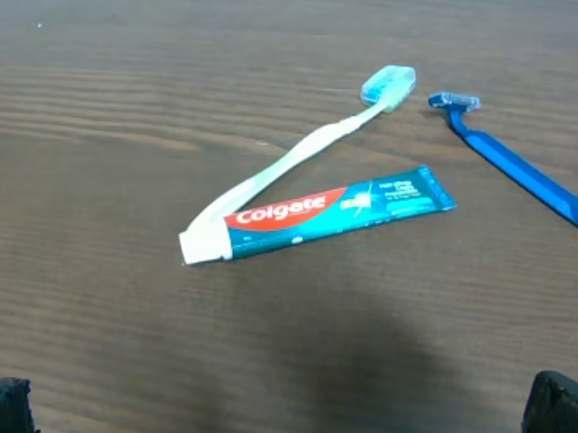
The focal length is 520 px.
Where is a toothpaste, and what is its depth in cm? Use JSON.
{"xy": [389, 198], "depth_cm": 27.4}
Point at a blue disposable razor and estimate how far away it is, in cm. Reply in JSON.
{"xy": [453, 102], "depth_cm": 32.4}
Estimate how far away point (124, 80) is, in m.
0.373
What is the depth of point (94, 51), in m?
0.400
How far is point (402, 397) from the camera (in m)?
0.218
